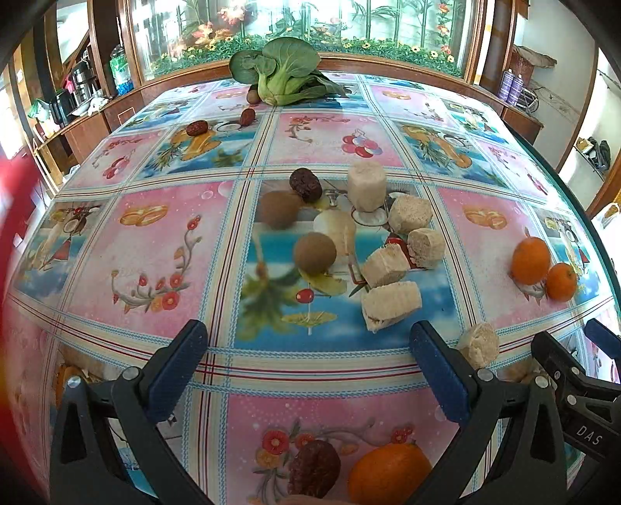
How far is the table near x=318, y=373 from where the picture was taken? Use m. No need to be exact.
0.10 m.
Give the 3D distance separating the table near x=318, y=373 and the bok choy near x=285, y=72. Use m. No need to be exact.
0.33 m.
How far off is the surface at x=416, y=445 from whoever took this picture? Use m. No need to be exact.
0.08 m.
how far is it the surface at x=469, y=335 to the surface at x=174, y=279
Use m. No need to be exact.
0.17 m.
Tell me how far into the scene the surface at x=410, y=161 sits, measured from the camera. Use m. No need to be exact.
0.20 m.
